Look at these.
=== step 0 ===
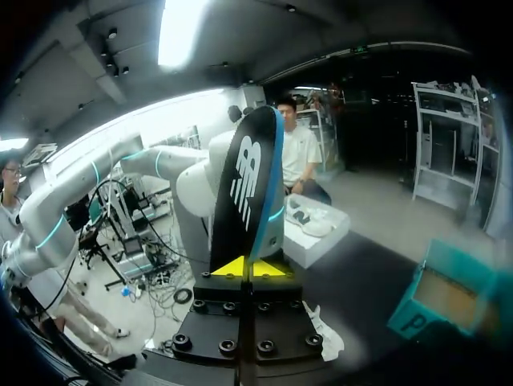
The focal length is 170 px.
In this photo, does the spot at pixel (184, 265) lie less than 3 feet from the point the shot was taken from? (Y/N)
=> N.
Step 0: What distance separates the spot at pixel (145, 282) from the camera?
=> 4.9 feet.
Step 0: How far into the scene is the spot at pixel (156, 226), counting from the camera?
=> 8.9 feet.
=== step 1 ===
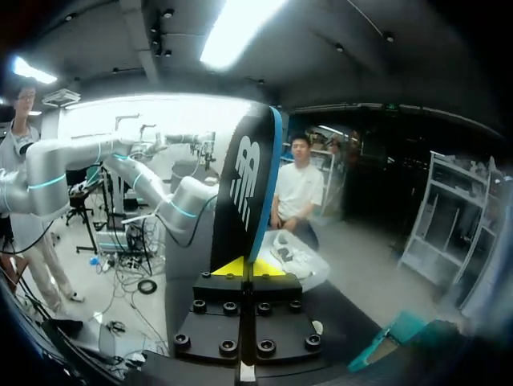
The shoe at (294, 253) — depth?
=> 2.5 feet.
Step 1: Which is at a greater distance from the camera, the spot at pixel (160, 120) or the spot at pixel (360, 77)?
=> The spot at pixel (160, 120).
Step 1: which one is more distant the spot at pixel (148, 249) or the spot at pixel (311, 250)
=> The spot at pixel (148, 249).
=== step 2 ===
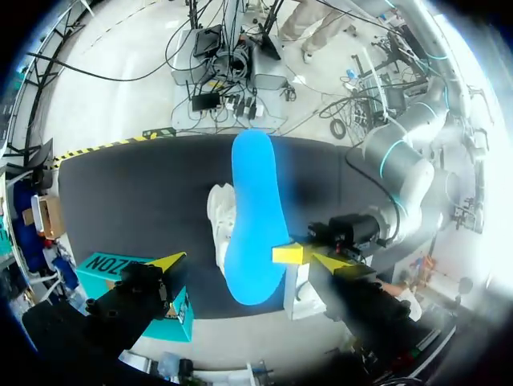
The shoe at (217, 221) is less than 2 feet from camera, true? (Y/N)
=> Y.
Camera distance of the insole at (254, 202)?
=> 0.7 feet.
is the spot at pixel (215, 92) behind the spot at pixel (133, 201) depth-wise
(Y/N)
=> Y.
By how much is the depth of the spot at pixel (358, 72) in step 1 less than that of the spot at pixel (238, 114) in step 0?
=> 7.5 feet.
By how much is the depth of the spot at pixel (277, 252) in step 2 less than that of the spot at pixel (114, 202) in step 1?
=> 4.5 feet.
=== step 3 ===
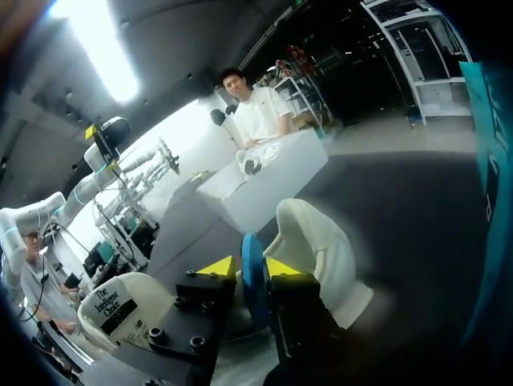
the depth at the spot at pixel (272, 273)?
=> 0.3 feet.
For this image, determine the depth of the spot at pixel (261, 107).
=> 3.9 feet.
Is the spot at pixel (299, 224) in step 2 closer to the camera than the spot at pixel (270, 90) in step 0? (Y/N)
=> Y.
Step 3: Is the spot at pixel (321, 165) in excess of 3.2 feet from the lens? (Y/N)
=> N.
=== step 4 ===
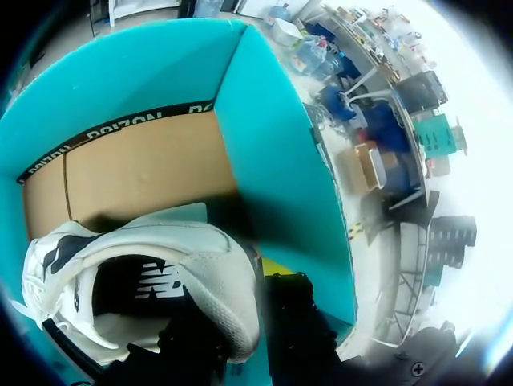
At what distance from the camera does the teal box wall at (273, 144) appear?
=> 0.4 feet.
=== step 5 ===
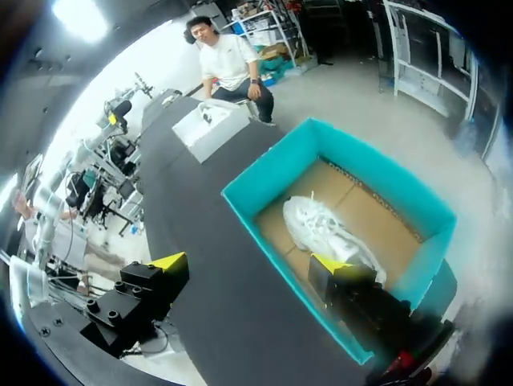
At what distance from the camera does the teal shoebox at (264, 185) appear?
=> 1.3 feet.
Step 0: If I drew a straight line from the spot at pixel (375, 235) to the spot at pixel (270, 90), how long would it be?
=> 15.7 feet.
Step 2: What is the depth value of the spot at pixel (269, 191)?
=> 0.7 feet.
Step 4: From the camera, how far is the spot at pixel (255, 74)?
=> 0.4 feet.
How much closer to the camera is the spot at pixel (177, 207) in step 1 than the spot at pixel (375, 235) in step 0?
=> 3.5 feet.
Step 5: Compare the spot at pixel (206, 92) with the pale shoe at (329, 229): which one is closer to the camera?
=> The pale shoe at (329, 229).
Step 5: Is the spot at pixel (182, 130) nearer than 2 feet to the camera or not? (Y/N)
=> N.
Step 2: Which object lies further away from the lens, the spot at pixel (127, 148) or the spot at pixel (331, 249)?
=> The spot at pixel (127, 148).
